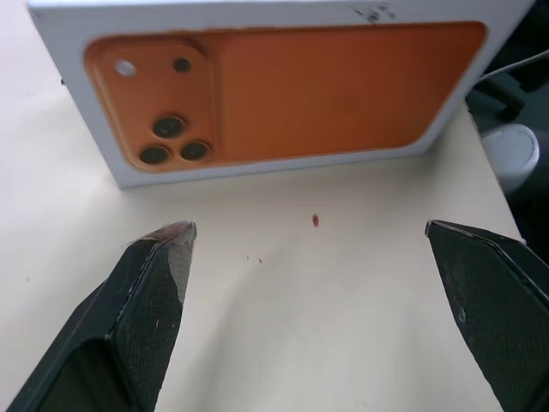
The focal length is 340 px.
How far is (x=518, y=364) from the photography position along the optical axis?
66mm

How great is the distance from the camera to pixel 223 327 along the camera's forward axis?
155 millimetres

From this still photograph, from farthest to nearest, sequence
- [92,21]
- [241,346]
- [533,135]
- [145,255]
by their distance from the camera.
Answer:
[533,135] > [241,346] > [92,21] > [145,255]

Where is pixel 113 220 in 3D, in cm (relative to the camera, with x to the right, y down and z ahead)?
(-8.3, 0.6, 17.7)

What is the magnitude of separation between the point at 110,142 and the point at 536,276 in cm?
15.6

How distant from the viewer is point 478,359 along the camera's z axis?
0.256 feet

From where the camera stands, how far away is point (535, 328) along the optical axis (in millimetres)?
62

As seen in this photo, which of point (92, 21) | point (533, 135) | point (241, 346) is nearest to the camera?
point (92, 21)

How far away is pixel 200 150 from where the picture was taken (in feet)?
0.547

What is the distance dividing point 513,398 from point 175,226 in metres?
0.086

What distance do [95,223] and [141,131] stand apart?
0.201ft

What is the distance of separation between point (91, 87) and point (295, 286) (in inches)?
4.84

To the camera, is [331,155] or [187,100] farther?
[331,155]

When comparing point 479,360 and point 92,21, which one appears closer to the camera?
point 479,360

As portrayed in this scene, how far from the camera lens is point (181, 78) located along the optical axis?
0.128 m

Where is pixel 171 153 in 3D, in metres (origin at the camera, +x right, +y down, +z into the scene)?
(-0.048, -0.027, 0.164)

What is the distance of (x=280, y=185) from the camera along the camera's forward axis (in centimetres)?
19.6

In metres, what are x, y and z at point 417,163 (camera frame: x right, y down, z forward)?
(0.094, -0.029, 0.217)

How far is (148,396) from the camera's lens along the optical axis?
6.8 centimetres

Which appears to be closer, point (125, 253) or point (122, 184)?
point (125, 253)

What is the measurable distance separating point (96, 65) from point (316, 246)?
12.6cm

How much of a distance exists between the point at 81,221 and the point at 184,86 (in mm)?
96

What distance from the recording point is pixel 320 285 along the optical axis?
0.555 ft
